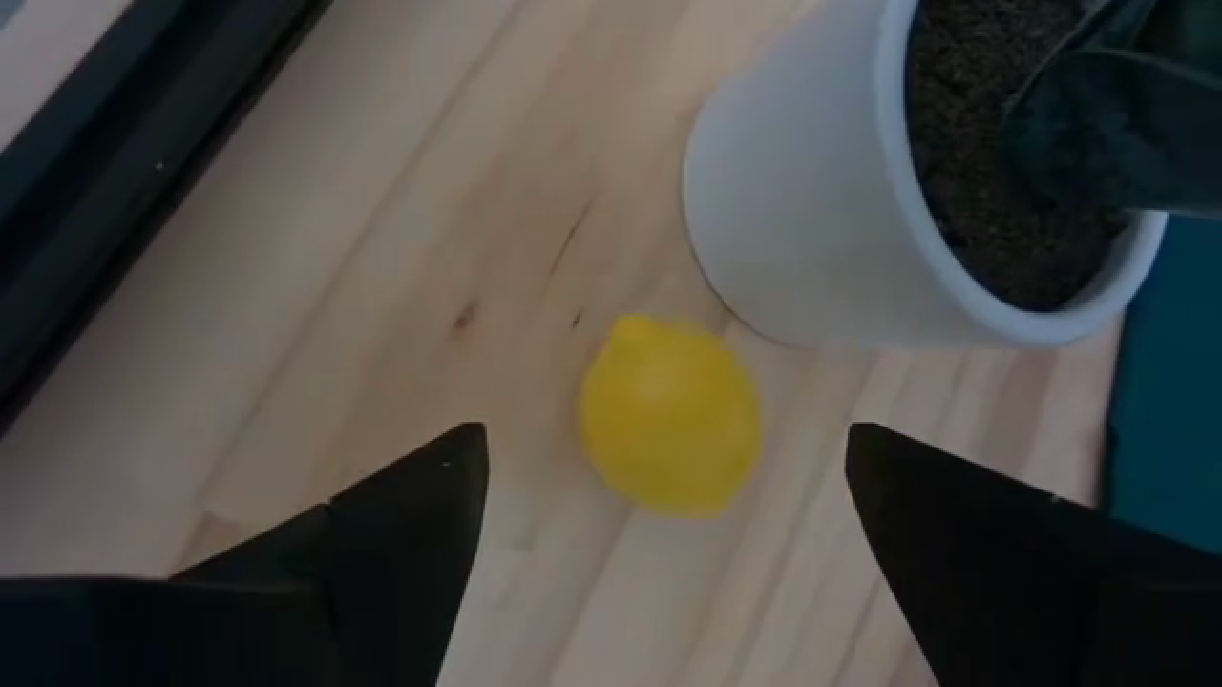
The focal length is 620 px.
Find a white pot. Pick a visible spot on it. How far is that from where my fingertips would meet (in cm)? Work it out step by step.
Where the fingertips would meet: pixel (672, 457), depth: about 11.0 cm
White pot: pixel (829, 264), depth: about 14.0 cm
Ahead = object depth - fingertip depth = 14.0 - 11.0 = 3.0 cm
Right of the fingertips: about 3.9 cm
Down from the fingertips: about -3.8 cm
Straight-line distance = sqrt(ahead^2 + right^2 + down^2) = sqrt(3.0^2 + 3.9^2 + (-3.8)^2) = 6.2 cm
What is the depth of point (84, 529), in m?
0.123
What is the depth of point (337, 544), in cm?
6.4
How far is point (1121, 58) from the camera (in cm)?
9.3
